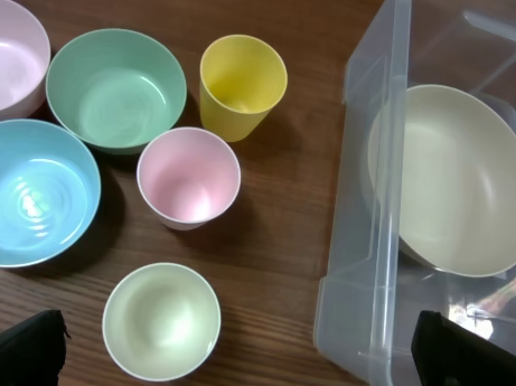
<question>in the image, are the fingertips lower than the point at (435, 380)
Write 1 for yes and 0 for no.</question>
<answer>0</answer>
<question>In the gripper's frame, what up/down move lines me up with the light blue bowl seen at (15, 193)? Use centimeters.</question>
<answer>6.1 centimetres down</answer>
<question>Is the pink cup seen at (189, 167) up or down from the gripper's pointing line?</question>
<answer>down</answer>
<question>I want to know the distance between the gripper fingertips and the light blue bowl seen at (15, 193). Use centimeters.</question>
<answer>29.8 centimetres</answer>
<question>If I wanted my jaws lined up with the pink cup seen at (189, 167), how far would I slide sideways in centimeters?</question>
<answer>4.8 centimetres to the left</answer>
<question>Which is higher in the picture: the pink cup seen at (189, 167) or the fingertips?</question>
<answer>the pink cup seen at (189, 167)</answer>
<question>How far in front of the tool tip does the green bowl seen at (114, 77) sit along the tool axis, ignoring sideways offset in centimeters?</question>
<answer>31.2 centimetres</answer>
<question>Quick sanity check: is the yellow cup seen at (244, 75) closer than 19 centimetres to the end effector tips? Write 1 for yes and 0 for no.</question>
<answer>0</answer>
